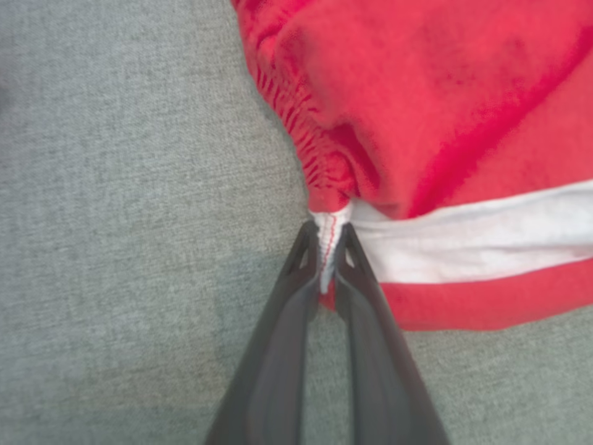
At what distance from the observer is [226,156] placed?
0.106 m

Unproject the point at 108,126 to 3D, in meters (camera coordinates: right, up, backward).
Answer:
(-0.066, 0.034, -0.108)

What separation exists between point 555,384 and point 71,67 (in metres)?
0.209

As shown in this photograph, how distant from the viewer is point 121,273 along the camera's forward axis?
0.102 metres

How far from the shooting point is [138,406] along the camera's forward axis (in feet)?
0.323

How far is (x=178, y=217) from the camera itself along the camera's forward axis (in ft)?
0.340

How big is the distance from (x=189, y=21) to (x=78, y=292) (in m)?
0.104

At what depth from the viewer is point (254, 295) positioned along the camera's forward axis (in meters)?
0.101

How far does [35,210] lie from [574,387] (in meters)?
0.199

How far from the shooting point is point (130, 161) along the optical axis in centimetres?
10.6

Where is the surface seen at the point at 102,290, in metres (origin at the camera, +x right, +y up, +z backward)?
(-0.062, -0.022, -0.101)

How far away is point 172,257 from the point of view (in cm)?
10.2

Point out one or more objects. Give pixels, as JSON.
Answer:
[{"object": "garment", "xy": [479, 123]}]

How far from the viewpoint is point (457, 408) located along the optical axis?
99 millimetres

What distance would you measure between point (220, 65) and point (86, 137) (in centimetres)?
5.3
